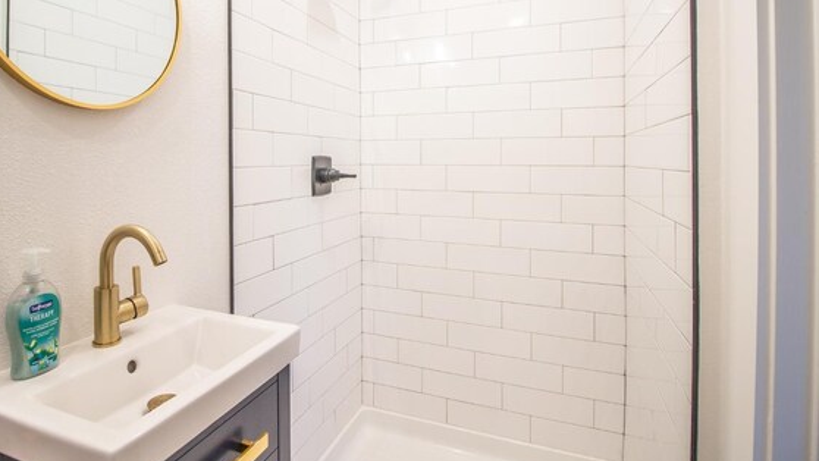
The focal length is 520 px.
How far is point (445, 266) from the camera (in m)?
1.66
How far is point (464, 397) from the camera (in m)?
1.65
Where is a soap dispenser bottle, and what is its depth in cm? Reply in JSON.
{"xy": [34, 320], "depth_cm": 68.7}
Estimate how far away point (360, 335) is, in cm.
178.4
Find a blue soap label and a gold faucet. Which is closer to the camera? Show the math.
Blue soap label: pixel (40, 332), depth ≈ 69.1 cm
Gold faucet: pixel (110, 289), depth ≈ 78.4 cm
Comparison: 69.1 < 78.4
Answer: blue soap label
